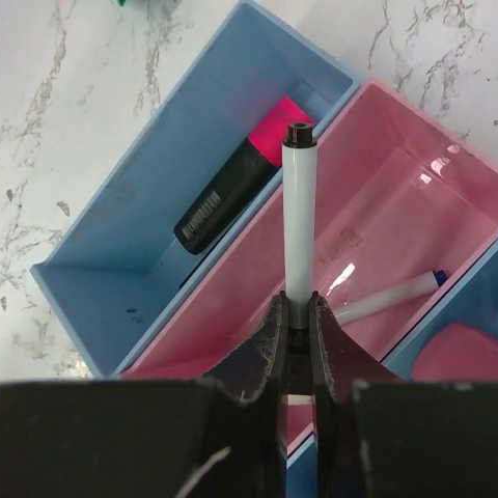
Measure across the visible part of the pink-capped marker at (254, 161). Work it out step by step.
Real size ≈ 10.5 cm
Edge pixels: (184, 248), (299, 108)
Apparent size = √((299 - 184)² + (248 - 108)²) = 181 px
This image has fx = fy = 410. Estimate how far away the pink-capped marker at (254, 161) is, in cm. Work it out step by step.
Distance = focal length × real size / apparent size = 410 × 10.5 / 181 = 23.8 cm
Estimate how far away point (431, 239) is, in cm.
20.6
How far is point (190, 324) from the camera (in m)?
0.19
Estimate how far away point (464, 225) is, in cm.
20.2
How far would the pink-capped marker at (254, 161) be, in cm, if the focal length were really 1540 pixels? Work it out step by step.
Distance = focal length × real size / apparent size = 1540 × 10.5 / 181 = 89.3 cm
